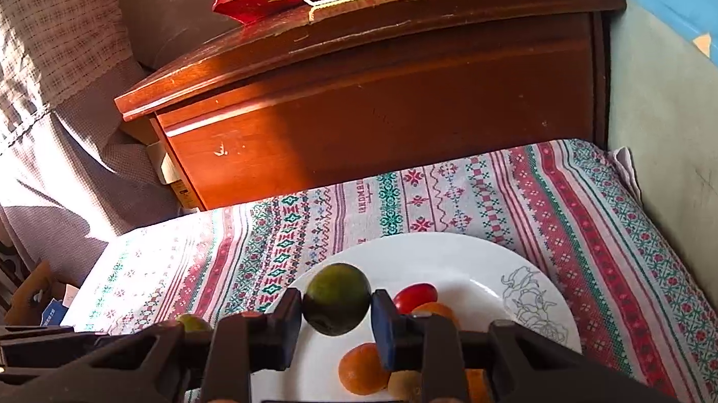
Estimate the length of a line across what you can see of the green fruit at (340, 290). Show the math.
Actual span ≈ 2.8 cm
Edge pixels: (320, 332), (353, 266)
Span in the image = √((353 - 320)² + (332 - 266)²) = 74 px
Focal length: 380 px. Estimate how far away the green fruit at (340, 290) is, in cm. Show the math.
Distance from the camera = focal length · actual span / span in the image = 380 · 2.8 / 74 = 14.4 cm
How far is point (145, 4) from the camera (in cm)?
66.8
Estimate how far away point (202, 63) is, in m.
0.30
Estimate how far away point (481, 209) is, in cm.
29.3
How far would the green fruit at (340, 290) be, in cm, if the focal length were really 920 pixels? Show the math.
Distance from the camera = focal length · actual span / span in the image = 920 · 2.8 / 74 = 34.8 cm
